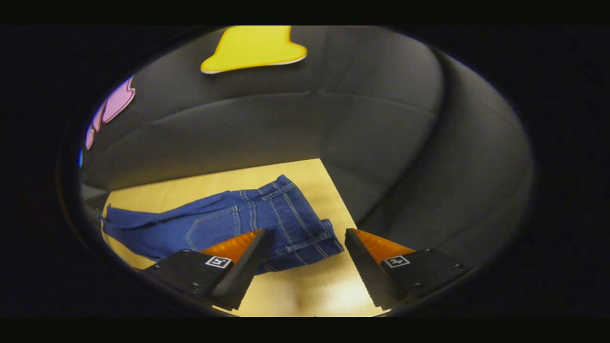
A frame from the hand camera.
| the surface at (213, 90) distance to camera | 16 centimeters. |
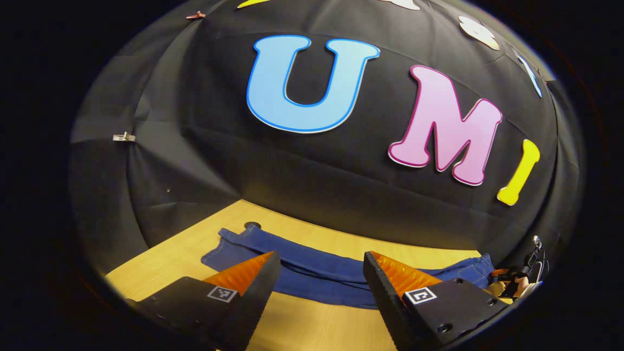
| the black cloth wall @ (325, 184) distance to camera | 48 centimeters. |
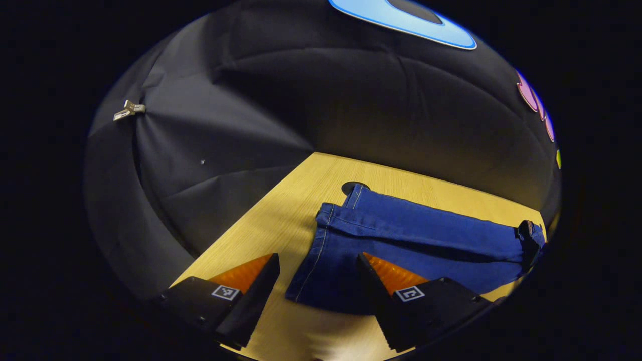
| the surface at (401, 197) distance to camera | 31 centimeters. |
